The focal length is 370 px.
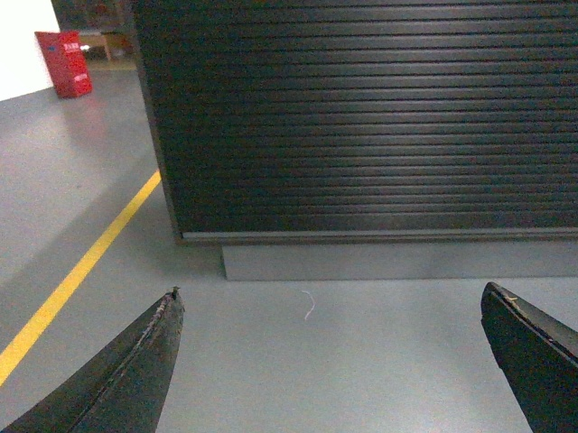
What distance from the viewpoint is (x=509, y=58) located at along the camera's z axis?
64.9 centimetres

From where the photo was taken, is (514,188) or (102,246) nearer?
(514,188)

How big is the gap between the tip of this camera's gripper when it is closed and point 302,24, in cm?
65.6

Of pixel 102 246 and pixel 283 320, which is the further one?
pixel 102 246

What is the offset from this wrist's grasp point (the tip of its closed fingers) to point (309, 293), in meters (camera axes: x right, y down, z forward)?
(0.024, 0.160, 0.833)

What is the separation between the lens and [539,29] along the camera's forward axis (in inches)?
24.60

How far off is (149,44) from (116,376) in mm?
733

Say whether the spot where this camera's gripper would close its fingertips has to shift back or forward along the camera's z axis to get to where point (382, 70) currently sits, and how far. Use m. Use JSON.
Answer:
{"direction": "forward", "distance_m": 0.570}

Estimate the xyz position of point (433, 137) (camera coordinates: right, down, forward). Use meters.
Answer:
(0.277, -0.173, 0.726)

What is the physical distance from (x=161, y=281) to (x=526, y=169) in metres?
0.925

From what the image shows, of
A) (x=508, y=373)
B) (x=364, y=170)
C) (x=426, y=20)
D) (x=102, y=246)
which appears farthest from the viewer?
(x=102, y=246)

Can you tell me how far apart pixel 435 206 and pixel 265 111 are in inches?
16.57

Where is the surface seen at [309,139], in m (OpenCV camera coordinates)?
(0.026, -0.171, 0.738)

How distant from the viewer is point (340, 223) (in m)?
0.830

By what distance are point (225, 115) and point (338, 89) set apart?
22.7 cm

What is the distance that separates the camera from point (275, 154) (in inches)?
29.73

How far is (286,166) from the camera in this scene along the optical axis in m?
0.768

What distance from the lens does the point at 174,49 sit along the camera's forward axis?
0.665 meters

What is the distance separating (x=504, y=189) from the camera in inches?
30.38

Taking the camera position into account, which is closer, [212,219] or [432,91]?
[432,91]

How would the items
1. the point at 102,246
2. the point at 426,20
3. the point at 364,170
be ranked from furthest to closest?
the point at 102,246, the point at 364,170, the point at 426,20

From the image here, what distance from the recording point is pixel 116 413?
2.79 inches

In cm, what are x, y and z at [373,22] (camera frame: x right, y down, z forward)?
(13.5, -35.5, 63.3)

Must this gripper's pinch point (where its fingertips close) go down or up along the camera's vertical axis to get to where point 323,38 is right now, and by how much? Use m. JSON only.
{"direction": "up", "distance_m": 0.356}

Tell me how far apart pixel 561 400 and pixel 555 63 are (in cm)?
78.2

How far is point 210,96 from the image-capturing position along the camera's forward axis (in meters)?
0.703

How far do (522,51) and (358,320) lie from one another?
63.3 centimetres
